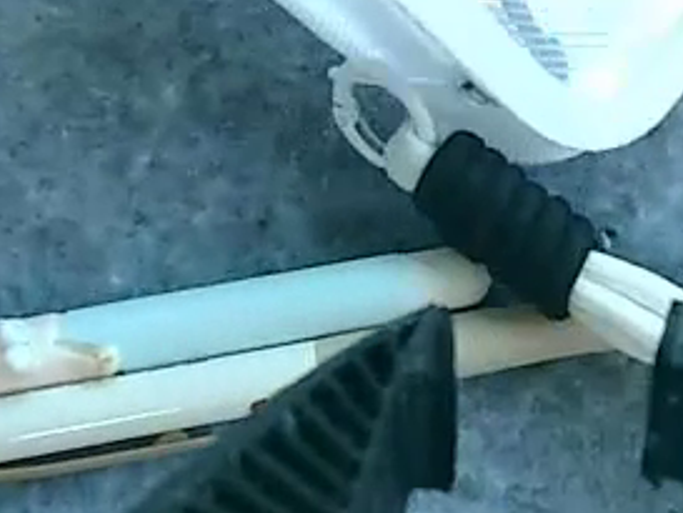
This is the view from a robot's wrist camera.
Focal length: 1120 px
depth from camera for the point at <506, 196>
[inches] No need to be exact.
7 inches
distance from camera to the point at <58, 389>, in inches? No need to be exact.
8 inches
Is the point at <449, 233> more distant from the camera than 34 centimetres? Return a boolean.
false
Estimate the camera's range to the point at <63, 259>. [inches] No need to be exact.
8 inches
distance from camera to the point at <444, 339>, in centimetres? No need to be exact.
13 centimetres
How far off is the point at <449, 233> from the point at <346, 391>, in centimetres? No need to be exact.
8 centimetres
